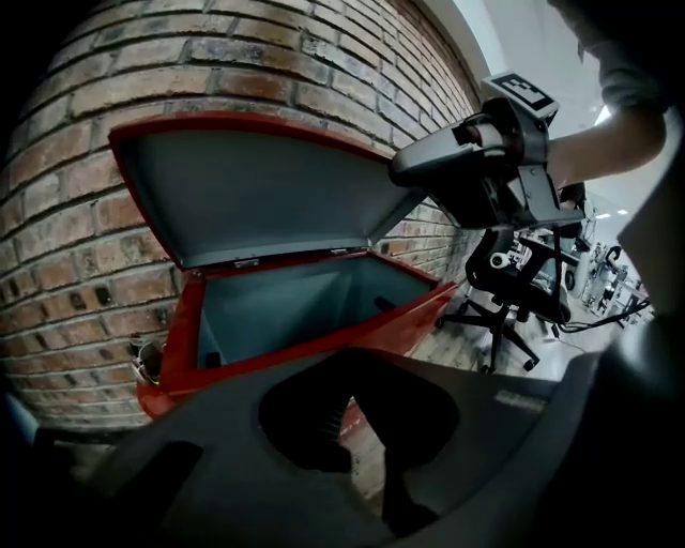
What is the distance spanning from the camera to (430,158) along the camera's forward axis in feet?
0.367

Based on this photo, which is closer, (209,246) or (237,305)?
(209,246)

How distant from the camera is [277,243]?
0.810 ft

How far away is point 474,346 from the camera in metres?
0.729

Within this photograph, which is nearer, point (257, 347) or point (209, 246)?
point (209, 246)

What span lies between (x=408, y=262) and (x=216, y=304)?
1.880 ft

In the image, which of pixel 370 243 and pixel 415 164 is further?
pixel 370 243

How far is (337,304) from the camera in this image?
1.240 ft

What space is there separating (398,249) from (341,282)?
248mm

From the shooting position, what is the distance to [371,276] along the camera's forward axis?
14.31 inches

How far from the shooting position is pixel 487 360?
2.087ft

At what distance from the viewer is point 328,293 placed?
0.348 meters

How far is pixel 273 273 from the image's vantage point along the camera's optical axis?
256 mm

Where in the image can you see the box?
(322, 348)

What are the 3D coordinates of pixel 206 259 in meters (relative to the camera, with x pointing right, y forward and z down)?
(-0.197, 0.186, -0.018)

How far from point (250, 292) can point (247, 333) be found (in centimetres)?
8.7

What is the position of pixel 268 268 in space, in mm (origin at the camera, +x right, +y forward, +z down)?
(-115, 225, -6)

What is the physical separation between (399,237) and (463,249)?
37.38 inches
